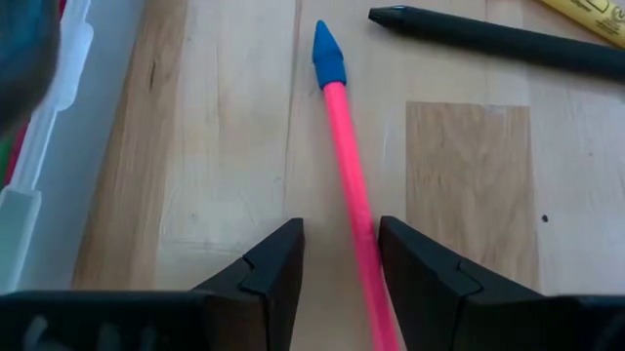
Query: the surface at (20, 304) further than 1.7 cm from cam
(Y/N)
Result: Y.
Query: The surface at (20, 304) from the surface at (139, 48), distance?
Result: 9.9 cm.
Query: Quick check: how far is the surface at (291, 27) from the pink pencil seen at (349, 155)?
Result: 4.9 cm.
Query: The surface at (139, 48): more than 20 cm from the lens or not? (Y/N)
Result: N.
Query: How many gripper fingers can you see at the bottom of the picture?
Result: There are two gripper fingers.
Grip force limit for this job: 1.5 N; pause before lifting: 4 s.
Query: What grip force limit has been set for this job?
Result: 1.5 N
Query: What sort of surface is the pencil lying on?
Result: A light wooden surface
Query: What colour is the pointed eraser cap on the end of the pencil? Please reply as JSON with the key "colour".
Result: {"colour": "blue"}
